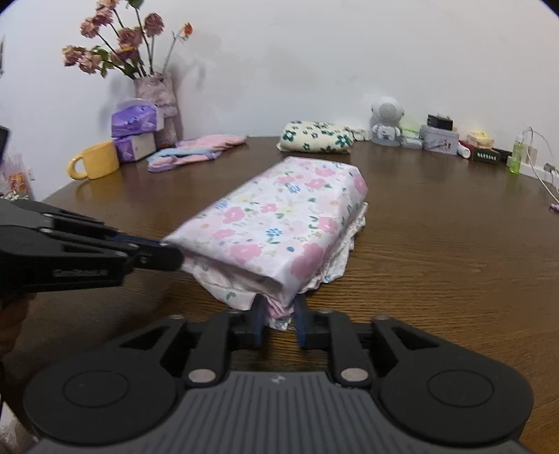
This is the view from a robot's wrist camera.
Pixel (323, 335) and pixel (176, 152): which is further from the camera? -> Pixel (176, 152).
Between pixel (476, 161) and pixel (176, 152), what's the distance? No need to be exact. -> 755 mm.
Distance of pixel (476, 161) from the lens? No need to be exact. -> 528 mm.
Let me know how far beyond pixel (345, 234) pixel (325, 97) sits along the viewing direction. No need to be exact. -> 449 mm.
